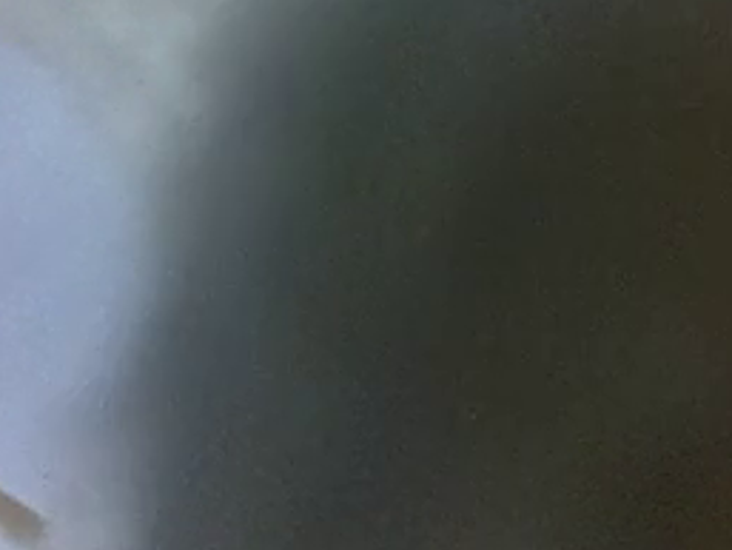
Q1. How much farther off is the spot at pixel (4, 155) than the spot at pixel (1, 300), in centimetres?
A1. 6.0 cm

Q2. Along the viewing direction, how far away is the spot at pixel (66, 226), in centimetres?
A2. 27.5 cm

Q3. How far off is the spot at pixel (61, 135) from whoever took this picture, in centimetres?
A3. 31.6 cm

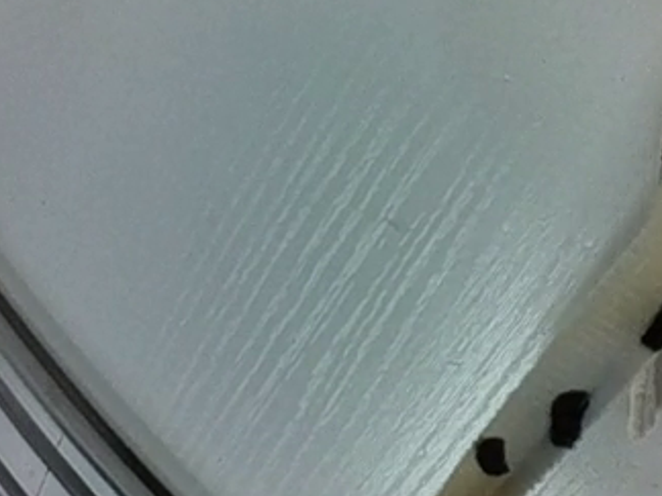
Q4. Along the viewing direction, how far away is the spot at pixel (142, 172), in centimetres?
A4. 18.9 cm

Q5. How far off is the spot at pixel (509, 366) from whoever took this picture, in centimetres?
A5. 14.6 cm

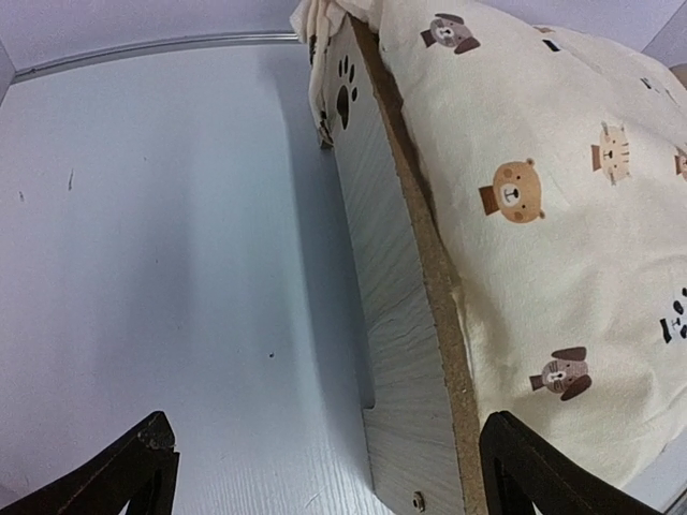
Q6. Along the viewing direction, how far away is the spot at pixel (566, 87), in centimetres?
A6. 14.4 cm

Q7. How far off is the spot at pixel (89, 427) from whoever took this picture, in centimetres?
A7. 22.0 cm

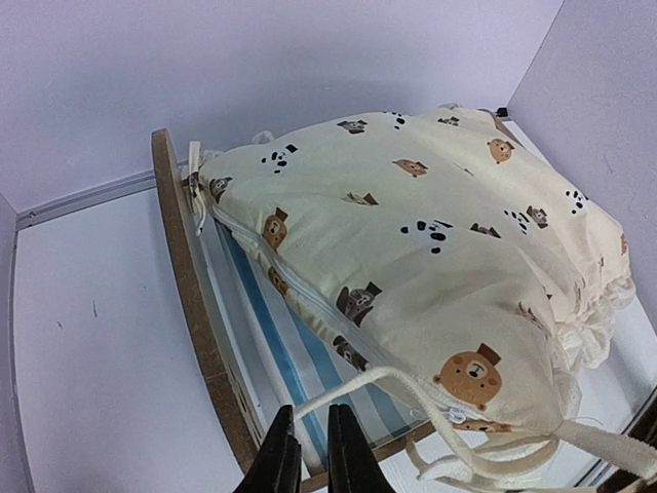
Q8. Along the viewing direction, how far away is the spot at pixel (200, 201), in centimetres?
A8. 32.1 cm

Q9. How far off is the spot at pixel (544, 204) from whoever took this picture, in centimetres?
A9. 34.0 cm

